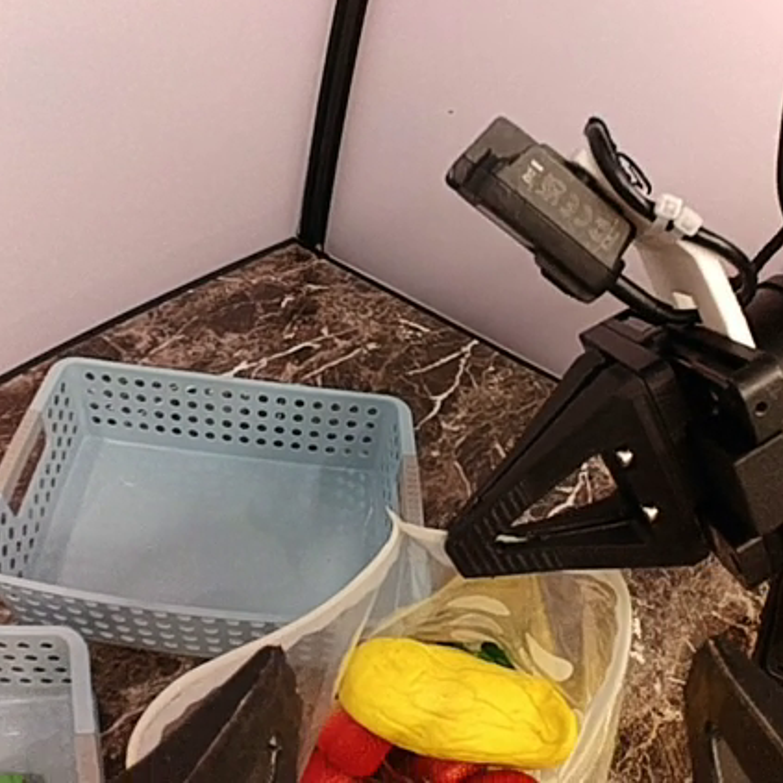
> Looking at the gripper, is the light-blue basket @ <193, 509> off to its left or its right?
left
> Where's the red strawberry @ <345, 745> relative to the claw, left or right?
left
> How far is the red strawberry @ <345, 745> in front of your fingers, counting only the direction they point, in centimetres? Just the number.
8.5
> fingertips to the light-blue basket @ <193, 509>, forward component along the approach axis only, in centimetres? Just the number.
30.1
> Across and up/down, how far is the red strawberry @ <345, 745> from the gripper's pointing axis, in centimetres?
left 6.3 / down 17.7
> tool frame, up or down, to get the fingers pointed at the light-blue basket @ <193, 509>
down
